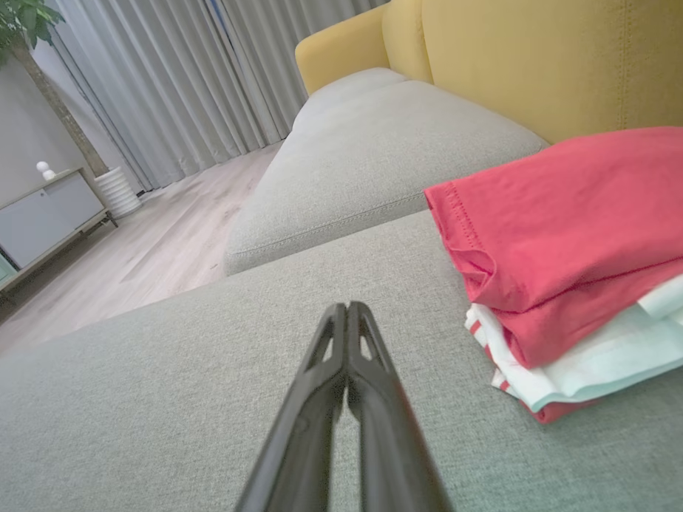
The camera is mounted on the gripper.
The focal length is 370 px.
Q: Give the depth of pixel column 310, row 265 relative to the camera. (Unit: centimetres) Answer in JSON.
A: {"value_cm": 35.0}
Q: Give the depth of pixel column 458, row 171 relative to the camera. (Unit: centimetres) Answer in JSON.
A: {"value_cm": 52.3}
Q: Give the depth of the yellow backrest seen at column 608, row 55 relative to the camera. (Unit: centimetres) Answer in JSON.
A: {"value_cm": 43.1}
